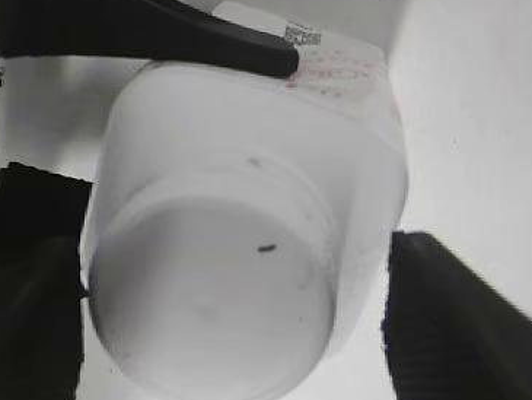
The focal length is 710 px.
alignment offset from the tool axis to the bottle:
right: 0.2 centimetres; up: 2.0 centimetres
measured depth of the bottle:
10.6 centimetres
